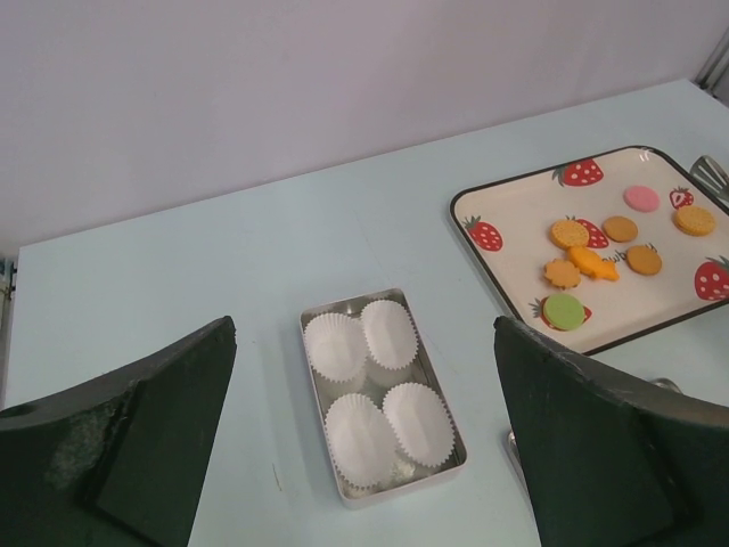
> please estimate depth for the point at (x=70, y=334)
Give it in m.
Approximately 0.494 m.
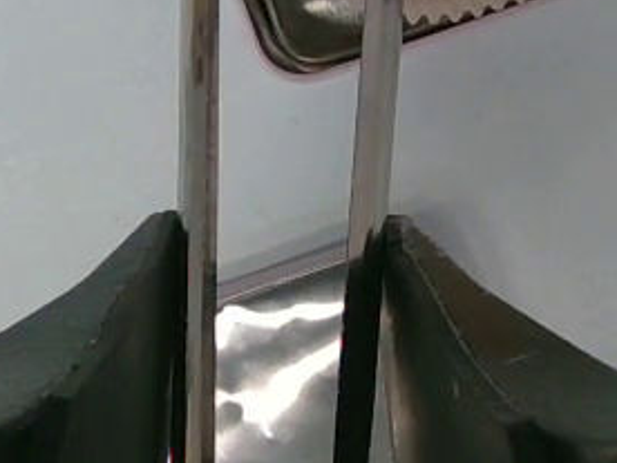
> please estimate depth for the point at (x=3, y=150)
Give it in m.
Approximately 0.255 m.
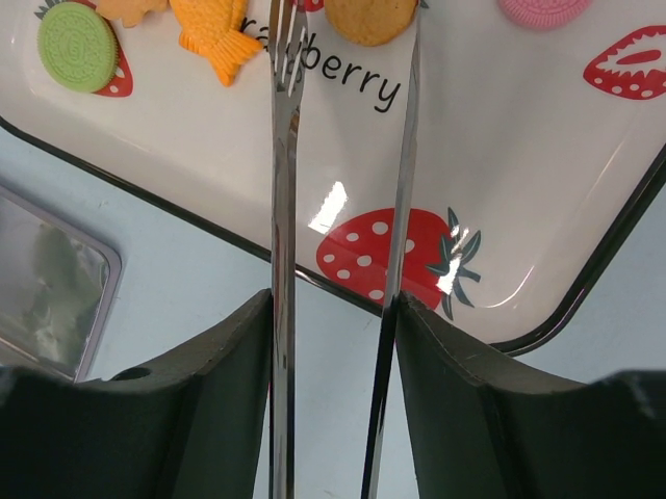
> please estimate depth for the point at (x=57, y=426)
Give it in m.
Approximately 0.039 m.
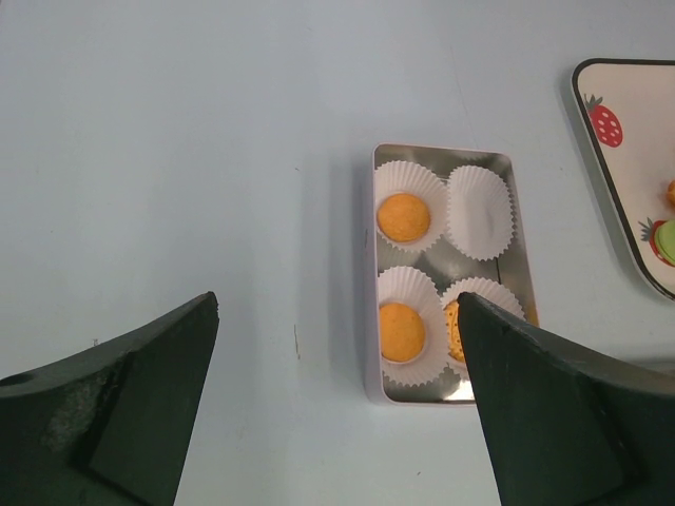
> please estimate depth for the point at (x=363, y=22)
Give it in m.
Approximately 0.422 m.
